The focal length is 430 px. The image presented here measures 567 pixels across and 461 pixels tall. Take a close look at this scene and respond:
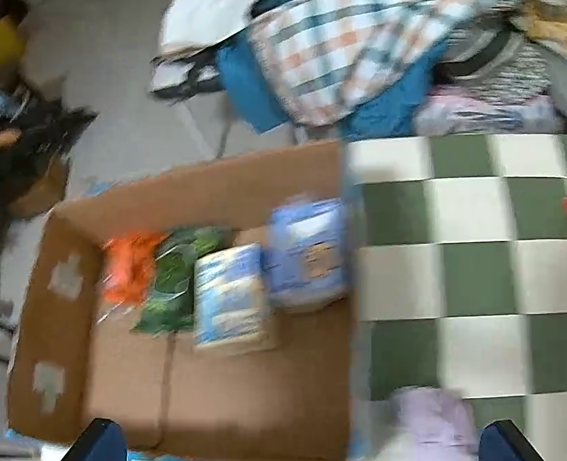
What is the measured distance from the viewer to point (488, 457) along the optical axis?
90 mm

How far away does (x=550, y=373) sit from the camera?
307 millimetres

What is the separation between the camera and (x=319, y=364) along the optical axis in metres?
0.37

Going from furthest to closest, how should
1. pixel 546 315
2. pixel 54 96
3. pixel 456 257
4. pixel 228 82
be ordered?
pixel 54 96 > pixel 228 82 > pixel 456 257 > pixel 546 315

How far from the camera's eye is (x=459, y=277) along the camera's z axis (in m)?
0.37

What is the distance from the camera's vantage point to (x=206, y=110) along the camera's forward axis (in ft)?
5.47

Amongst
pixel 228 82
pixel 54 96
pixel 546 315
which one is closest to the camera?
pixel 546 315

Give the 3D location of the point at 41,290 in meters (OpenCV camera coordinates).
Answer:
(-0.263, 0.055, 0.404)

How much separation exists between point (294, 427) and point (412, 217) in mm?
234

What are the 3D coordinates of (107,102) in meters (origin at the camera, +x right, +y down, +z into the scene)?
(-0.878, -0.670, 1.952)

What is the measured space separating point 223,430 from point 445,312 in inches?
9.23

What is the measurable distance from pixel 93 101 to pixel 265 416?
6.883ft

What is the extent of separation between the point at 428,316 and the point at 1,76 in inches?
89.18

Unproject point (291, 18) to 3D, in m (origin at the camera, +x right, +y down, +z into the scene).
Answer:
(0.014, -0.488, 0.890)

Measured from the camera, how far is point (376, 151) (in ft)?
1.52

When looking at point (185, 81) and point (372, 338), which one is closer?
point (372, 338)

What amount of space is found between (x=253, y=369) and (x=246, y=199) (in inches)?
6.48

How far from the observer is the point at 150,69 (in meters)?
1.96

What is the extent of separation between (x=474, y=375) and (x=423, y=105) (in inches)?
29.64

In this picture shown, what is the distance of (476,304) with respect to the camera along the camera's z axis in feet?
1.17

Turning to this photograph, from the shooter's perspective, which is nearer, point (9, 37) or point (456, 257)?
point (456, 257)

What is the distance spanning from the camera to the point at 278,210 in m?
0.42
